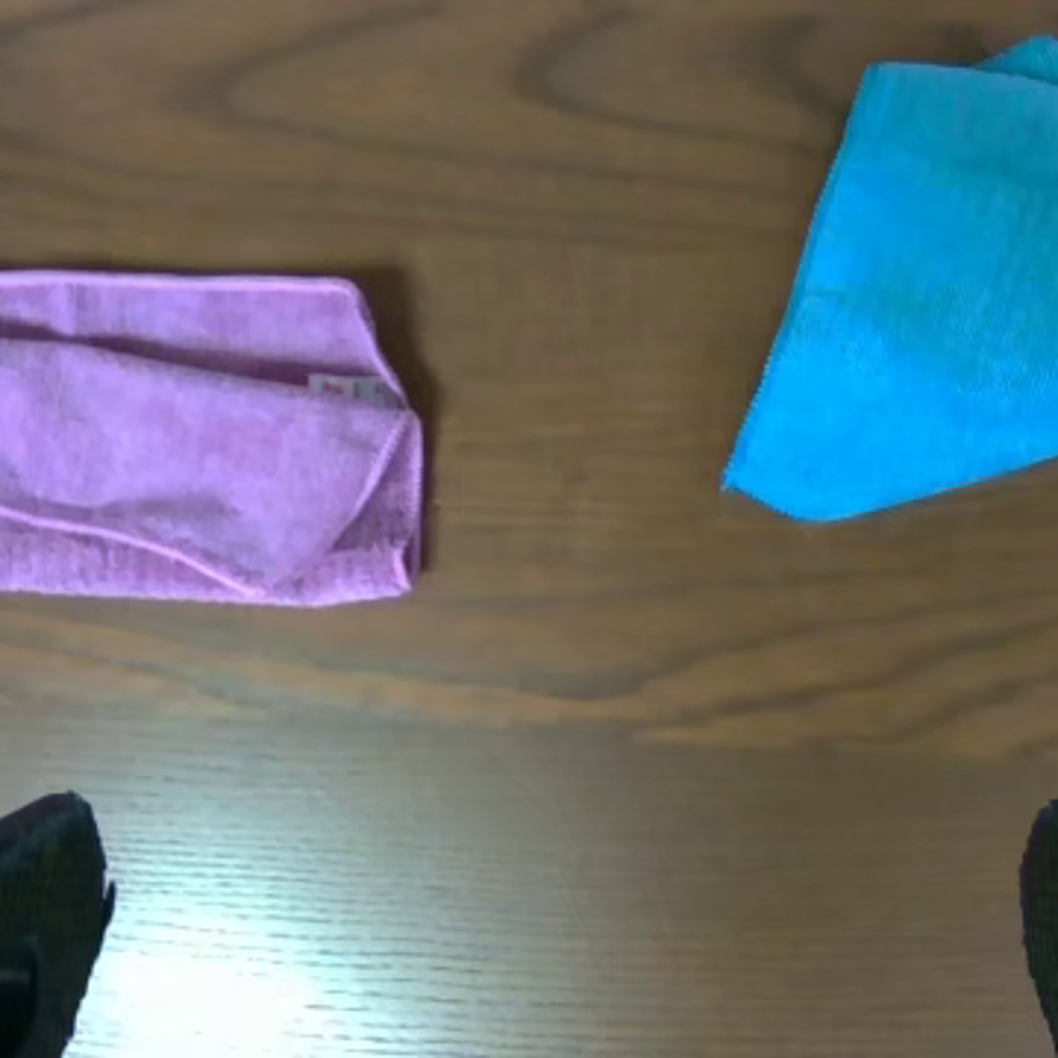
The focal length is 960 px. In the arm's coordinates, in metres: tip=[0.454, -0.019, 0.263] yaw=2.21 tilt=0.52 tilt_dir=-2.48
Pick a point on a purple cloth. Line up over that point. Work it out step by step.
Purple cloth: pixel (13, 430)
Going straight down, the gripper lands at: (559, 679)
Gap right in the image ≈ -0.210 m
Gap up in the image ≈ 0.093 m
Image right, in the arm's axes = (cos(yaw), sin(yaw)) = (cos(2.21), sin(2.21)) = (-0.597, 0.803)
Image up, in the arm's axes = (-sin(yaw), cos(yaw)) = (-0.803, -0.597)
Move = gap right × image right + gap up × image up = -0.210 × (-0.597, 0.803) + 0.093 × (-0.803, -0.597) = (0.051, -0.224) m
Target = tip + move = (0.454, -0.019) + (0.051, -0.224) = (0.505, -0.243) m
Length of the move = √(0.051² + (-0.224)²) = 0.230 m
Lined up to begin with (within 0.02 m)? 0.230 ≥ 0.02, so no
